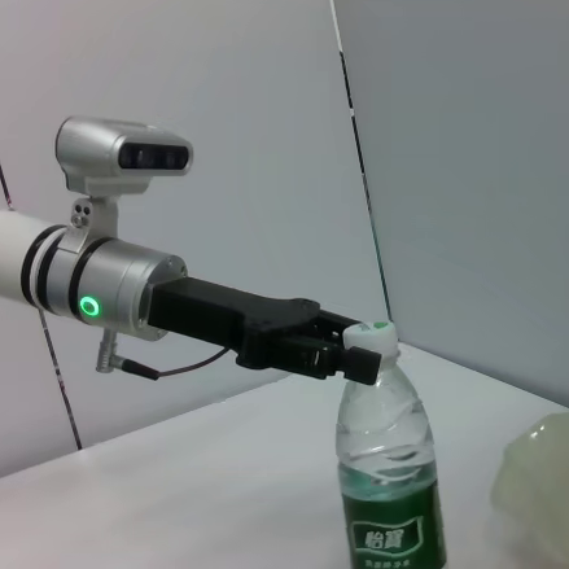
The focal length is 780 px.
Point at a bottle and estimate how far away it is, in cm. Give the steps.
Location: (389, 464)
Edge pixels: (336, 453), (433, 442)
Size in the image = sqrt((433 - 336)^2 + (453 - 442)^2) = 98 px
Actual size ≈ 5.7 cm
Distance = focal length * actual size / size in the image = 780 * 5.7 / 98 = 45.4 cm
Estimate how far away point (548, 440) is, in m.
0.61
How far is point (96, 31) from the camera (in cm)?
85.2
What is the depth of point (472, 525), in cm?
60.1
